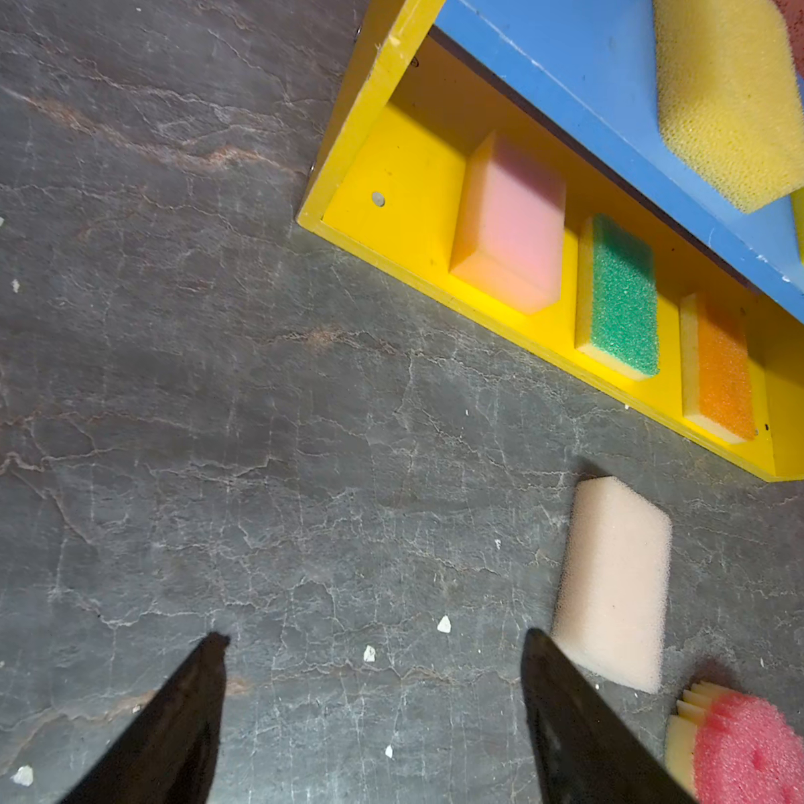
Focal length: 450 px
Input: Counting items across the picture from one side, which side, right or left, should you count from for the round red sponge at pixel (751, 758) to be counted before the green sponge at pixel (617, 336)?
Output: Right
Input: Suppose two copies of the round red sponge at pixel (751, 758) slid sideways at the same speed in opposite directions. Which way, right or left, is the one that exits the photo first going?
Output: Right
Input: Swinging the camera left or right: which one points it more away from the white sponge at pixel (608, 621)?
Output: Left
